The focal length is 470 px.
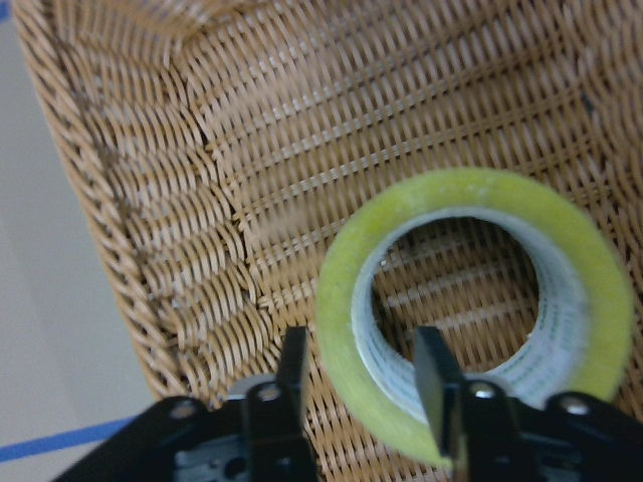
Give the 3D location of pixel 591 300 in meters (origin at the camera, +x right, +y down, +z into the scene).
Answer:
(0.098, 0.023, 0.176)

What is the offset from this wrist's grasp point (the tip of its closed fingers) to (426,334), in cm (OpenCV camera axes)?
(1.9, -0.8, -1.0)

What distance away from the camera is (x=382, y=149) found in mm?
229

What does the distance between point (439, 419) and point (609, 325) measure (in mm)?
90

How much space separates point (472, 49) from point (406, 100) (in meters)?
0.04

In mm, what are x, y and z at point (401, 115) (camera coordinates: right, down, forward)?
(34, -59, 225)

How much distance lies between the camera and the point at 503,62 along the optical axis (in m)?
0.21

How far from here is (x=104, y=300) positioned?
27.8cm

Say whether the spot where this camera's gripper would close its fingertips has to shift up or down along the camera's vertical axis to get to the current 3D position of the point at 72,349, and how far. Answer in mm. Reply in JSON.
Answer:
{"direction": "down", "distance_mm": 29}

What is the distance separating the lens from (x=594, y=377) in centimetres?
17.5

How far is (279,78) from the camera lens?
22.9 centimetres

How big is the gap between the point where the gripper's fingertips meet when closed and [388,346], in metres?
0.07

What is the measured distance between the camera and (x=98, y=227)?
0.20 m

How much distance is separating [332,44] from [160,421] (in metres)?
0.18

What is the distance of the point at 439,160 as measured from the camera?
0.22 meters

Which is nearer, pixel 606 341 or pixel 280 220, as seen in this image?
pixel 606 341

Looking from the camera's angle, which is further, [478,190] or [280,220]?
[280,220]

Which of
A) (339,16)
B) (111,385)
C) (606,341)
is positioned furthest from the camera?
(111,385)

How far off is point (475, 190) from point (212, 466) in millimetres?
130

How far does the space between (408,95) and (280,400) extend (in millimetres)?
163

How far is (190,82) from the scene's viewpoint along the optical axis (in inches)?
9.30

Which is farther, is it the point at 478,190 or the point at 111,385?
the point at 111,385

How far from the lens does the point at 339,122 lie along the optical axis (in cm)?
22.8

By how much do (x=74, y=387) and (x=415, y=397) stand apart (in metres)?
0.22

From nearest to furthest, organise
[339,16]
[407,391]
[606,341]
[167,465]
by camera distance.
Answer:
[167,465]
[606,341]
[407,391]
[339,16]

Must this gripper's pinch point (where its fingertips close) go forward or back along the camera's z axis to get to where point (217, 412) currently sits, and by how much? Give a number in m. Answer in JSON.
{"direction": "back", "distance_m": 0.048}

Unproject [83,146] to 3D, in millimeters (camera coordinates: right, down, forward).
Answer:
(-102, -39, 194)
